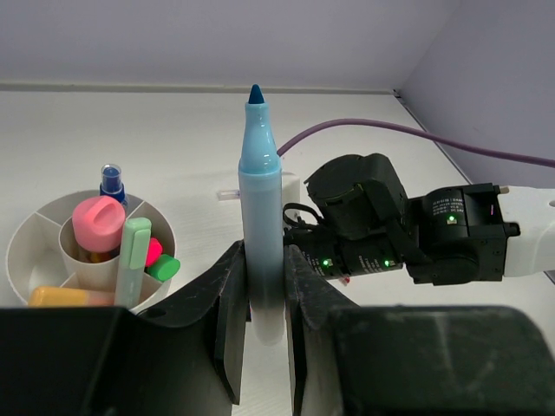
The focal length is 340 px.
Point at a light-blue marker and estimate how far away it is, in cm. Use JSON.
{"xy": [260, 217], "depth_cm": 11.5}
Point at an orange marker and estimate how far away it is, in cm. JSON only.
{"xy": [61, 296], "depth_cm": 27.7}
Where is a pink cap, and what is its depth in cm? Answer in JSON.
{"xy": [97, 221], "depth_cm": 27.8}
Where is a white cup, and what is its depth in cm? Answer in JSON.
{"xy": [22, 251], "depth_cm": 33.7}
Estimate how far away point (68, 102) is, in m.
0.54
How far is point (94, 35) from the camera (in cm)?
55.2
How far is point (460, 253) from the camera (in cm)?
27.5
